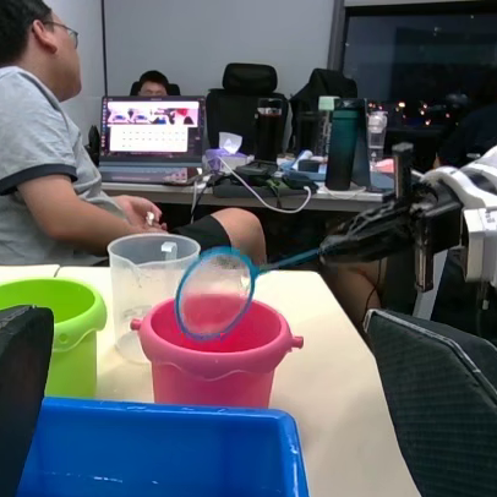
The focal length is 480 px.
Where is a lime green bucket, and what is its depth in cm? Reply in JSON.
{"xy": [71, 358], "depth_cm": 37.5}
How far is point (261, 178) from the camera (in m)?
1.352
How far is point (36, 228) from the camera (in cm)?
98.3
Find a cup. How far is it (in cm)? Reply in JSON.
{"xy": [164, 263], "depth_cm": 45.1}
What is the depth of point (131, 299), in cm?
47.0
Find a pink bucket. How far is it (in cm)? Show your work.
Position in the image: (229, 370)
Edges: (144, 352), (285, 354)
Size in pixels = √((285 − 144)² + (354 − 352)²) = 141 px
Real size ≈ 10.1 cm
Distance = focal length × real size / size in pixels = 480 × 10.1 / 141 = 34.4 cm
